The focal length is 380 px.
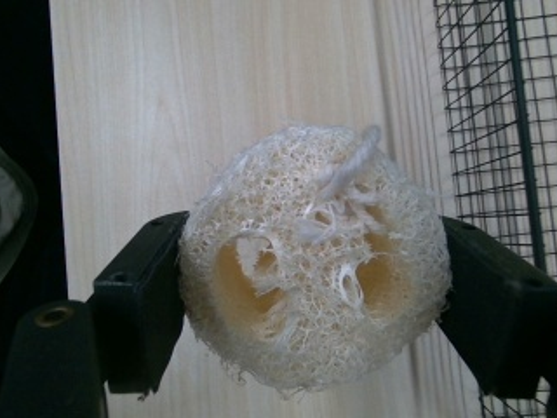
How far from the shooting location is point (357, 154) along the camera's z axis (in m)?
0.07

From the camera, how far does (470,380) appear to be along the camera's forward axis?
0.23 meters

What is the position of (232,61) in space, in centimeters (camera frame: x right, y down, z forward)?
(-2.9, -9.4, 24.0)

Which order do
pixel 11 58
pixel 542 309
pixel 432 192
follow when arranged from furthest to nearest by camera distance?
pixel 11 58 → pixel 432 192 → pixel 542 309

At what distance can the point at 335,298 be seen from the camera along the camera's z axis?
72mm

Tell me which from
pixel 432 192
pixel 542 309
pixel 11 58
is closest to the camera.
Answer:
pixel 542 309

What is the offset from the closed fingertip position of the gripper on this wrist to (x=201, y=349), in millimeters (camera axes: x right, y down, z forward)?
(-54, 80, 119)

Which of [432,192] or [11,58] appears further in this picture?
[11,58]

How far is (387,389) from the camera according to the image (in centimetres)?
22.7

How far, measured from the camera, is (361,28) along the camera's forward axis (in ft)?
0.78

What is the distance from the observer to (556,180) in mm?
228

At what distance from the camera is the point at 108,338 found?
6.6cm

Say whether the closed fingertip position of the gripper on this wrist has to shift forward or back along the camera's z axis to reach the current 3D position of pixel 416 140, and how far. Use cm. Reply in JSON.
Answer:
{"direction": "forward", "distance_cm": 12.1}

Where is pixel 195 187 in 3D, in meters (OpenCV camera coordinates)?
(-0.052, -0.014, 0.236)

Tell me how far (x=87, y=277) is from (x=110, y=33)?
6.25 inches

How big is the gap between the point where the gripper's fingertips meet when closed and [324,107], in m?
0.14

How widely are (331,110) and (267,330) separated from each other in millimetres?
186

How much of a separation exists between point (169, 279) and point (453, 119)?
0.21 metres

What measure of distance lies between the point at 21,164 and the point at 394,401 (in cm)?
36.7

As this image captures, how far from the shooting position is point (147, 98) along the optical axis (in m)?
0.24

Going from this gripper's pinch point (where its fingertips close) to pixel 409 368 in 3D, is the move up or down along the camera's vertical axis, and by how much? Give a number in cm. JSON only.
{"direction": "down", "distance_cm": 8.9}

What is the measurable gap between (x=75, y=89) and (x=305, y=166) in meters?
0.23

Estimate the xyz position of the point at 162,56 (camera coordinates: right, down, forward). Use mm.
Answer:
(-75, -98, 241)

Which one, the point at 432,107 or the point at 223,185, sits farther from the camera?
the point at 432,107

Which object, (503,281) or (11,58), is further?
(11,58)

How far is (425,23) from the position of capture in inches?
9.32

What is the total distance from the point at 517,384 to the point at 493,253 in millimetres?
24
